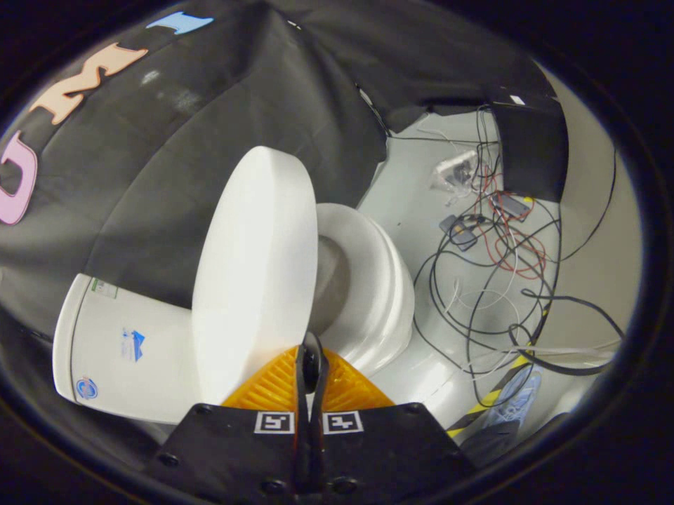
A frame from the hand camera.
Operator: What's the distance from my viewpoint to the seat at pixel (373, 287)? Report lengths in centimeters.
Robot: It's 25 centimeters away.
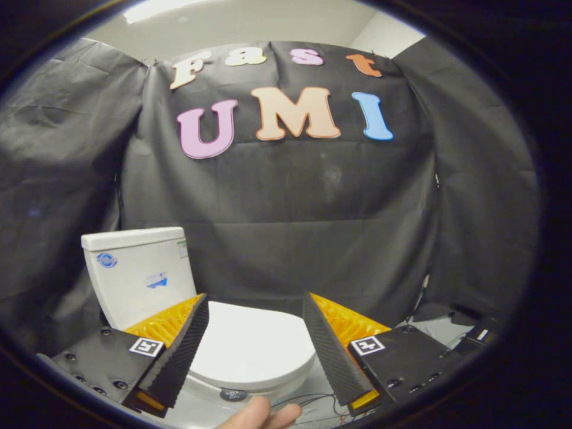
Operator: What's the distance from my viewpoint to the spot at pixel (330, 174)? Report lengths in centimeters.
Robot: It's 79 centimeters away.
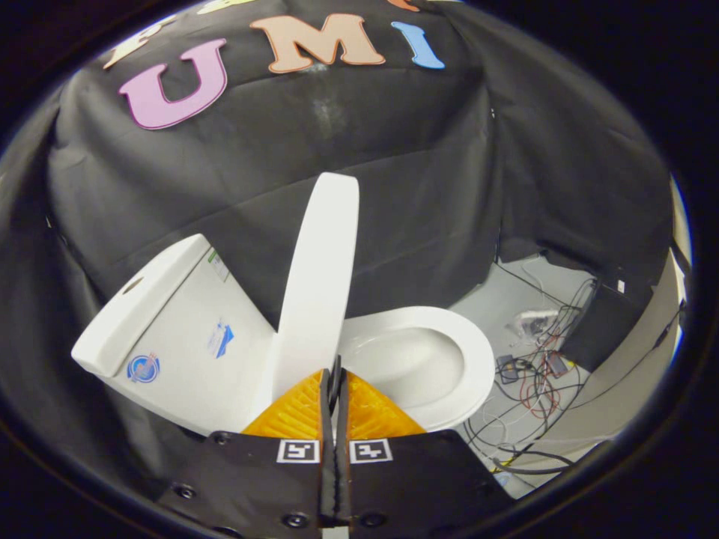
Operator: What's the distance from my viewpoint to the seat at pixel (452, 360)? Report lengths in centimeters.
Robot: It's 42 centimeters away.
